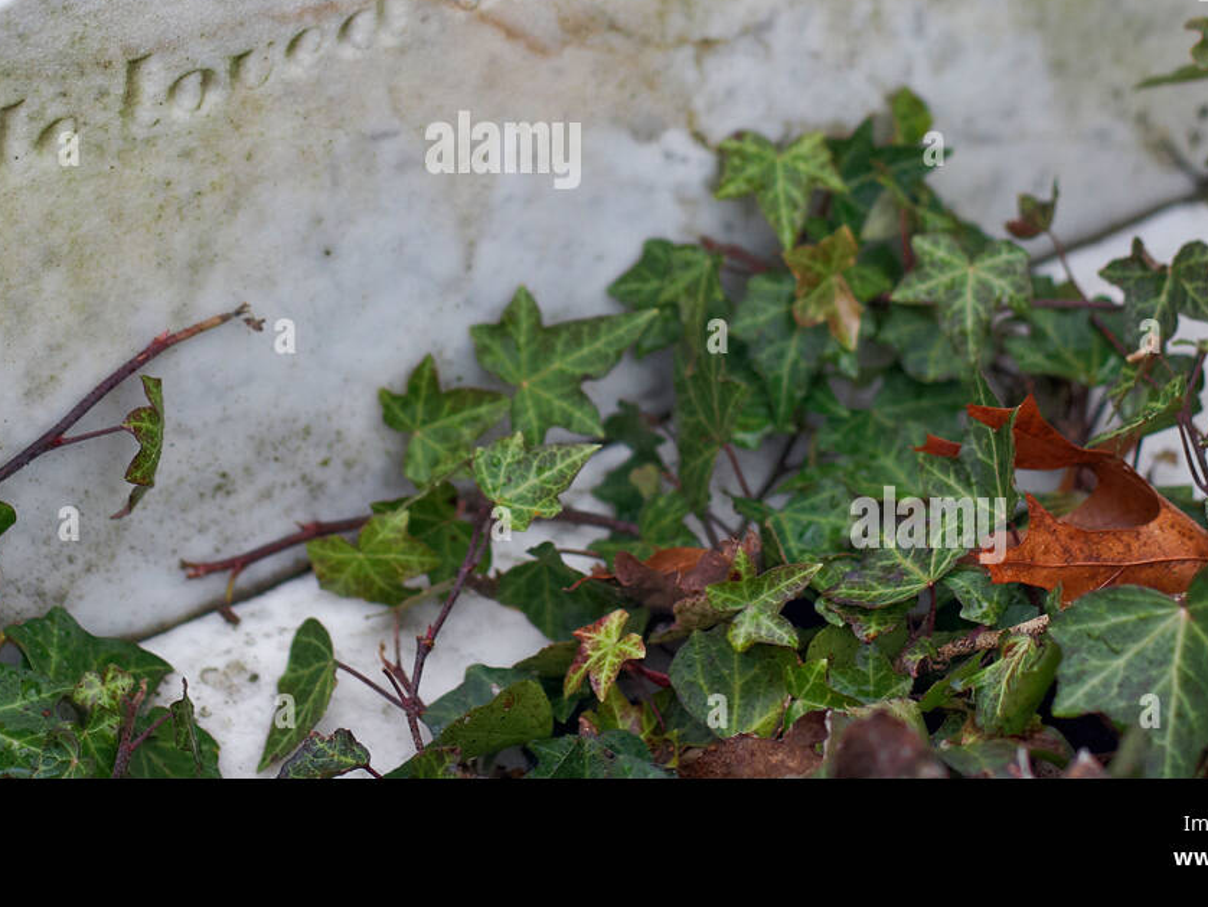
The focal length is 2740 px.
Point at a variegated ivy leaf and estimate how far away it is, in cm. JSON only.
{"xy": [554, 364], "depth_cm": 81.1}
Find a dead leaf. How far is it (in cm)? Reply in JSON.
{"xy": [1091, 527], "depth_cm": 72.5}
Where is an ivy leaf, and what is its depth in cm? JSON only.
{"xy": [1158, 659], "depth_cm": 65.1}
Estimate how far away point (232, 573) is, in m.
0.80
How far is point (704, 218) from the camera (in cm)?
84.7
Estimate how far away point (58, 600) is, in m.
0.77
